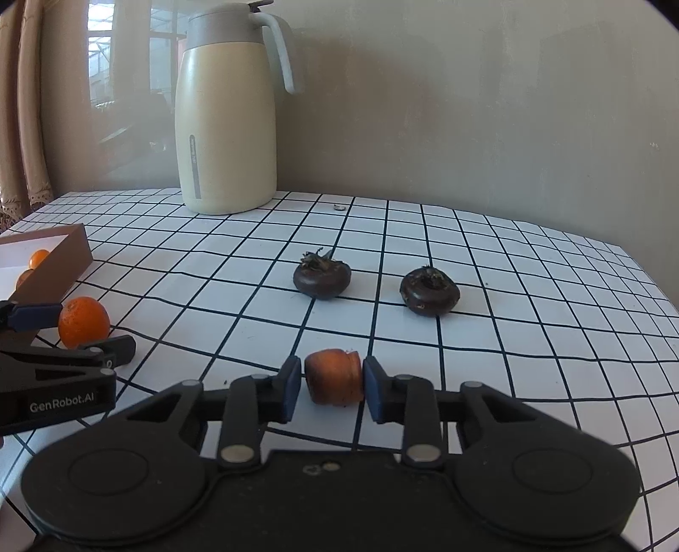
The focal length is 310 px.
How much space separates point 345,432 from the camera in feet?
0.494

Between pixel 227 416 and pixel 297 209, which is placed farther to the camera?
pixel 297 209

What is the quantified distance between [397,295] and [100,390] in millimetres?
213

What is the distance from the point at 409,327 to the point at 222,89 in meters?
0.315

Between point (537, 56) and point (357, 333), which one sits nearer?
point (357, 333)

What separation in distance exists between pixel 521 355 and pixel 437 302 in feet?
0.245

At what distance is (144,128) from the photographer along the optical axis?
45.2 cm

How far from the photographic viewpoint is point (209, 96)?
0.291 metres

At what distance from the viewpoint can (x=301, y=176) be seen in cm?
46.0

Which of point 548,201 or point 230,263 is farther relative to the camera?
point 548,201

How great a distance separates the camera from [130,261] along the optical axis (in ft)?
0.930

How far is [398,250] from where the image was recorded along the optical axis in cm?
31.1

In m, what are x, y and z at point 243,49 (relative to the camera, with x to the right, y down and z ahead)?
(-0.101, -0.271, 0.274)

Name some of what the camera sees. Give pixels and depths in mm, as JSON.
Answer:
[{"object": "small orange-brown dried fruit", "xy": [333, 376], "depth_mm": 134}, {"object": "tiny scrap", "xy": [338, 207], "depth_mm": 399}]

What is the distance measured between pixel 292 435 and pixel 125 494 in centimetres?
11.8

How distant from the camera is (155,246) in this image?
31.0cm

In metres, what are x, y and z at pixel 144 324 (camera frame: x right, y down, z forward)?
(-0.142, 0.027, 0.209)

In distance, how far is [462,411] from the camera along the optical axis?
8.3 centimetres
